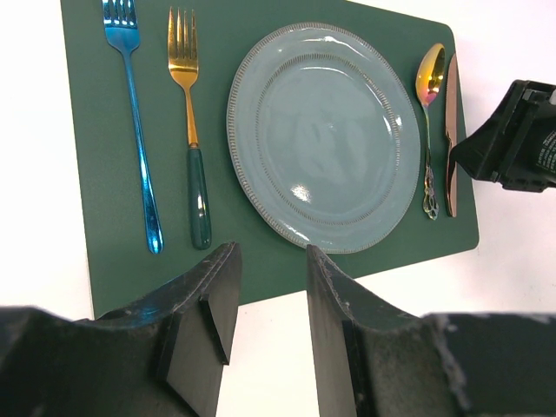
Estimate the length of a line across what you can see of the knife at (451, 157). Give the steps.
Physical span ~ 20.5 cm
Endpoints: (451, 59), (451, 215)
Span in pixels = 215 - 59 = 156 px
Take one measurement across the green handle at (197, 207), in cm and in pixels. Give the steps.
Physical span ~ 8.2 cm
Endpoints: (192, 147), (202, 249)
Span in pixels = sqrt((202 - 192)**2 + (249 - 147)**2) = 102 px
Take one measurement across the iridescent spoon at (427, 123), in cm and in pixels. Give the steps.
Physical span ~ 18.8 cm
Endpoints: (424, 210), (431, 48)
Span in pixels = sqrt((431 - 424)**2 + (210 - 48)**2) = 162 px
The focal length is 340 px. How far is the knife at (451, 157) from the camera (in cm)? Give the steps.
Distance from the camera = focal length * physical span / span in pixels = 340 * 20.5 / 156 = 44.7 cm
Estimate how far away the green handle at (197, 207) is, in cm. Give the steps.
Distance from the camera = focal length * physical span / span in pixels = 340 * 8.2 / 102 = 27.3 cm
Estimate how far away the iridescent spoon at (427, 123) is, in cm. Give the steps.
Distance from the camera = focal length * physical span / span in pixels = 340 * 18.8 / 162 = 39.5 cm
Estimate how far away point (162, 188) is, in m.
0.269
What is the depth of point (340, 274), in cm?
10.3
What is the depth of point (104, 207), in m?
0.250
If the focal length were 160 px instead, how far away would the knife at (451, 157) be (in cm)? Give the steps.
Distance from the camera = focal length * physical span / span in pixels = 160 * 20.5 / 156 = 21.0 cm
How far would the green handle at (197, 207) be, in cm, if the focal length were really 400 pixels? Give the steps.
Distance from the camera = focal length * physical span / span in pixels = 400 * 8.2 / 102 = 32.2 cm
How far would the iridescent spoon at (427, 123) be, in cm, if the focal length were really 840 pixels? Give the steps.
Distance from the camera = focal length * physical span / span in pixels = 840 * 18.8 / 162 = 97.5 cm
